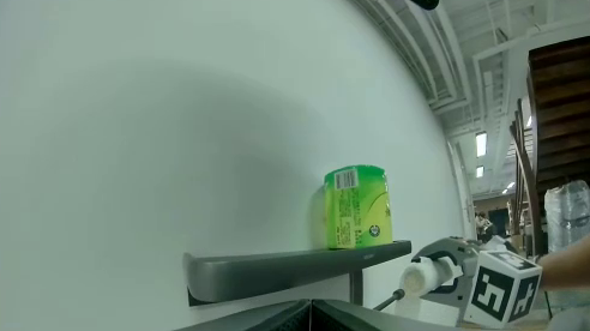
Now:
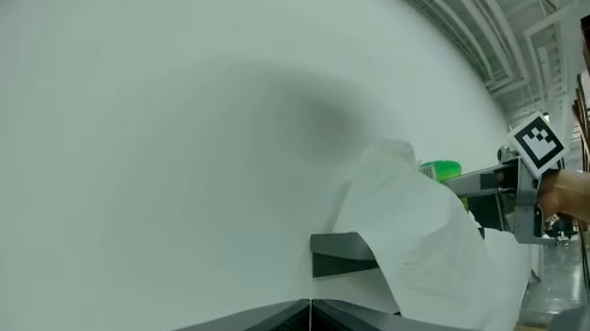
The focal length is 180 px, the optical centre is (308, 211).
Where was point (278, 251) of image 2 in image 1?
[146, 271]
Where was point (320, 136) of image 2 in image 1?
[215, 130]
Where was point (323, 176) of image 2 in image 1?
[210, 179]
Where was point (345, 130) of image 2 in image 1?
[251, 125]
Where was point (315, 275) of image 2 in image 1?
[196, 301]
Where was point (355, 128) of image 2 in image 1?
[264, 125]
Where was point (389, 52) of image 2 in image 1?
[327, 53]
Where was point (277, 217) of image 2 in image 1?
[145, 229]
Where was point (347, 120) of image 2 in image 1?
[255, 115]
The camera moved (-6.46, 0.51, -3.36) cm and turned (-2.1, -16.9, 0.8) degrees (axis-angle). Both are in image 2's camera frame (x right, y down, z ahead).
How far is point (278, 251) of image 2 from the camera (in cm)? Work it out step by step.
Same point in image 1: (146, 271)
Lens distortion: too large to triangulate
Depth by eye: about 19.0 cm
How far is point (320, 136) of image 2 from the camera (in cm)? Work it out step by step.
Same point in image 1: (215, 130)
Lens distortion: too large to triangulate
Depth by eye: about 23.0 cm
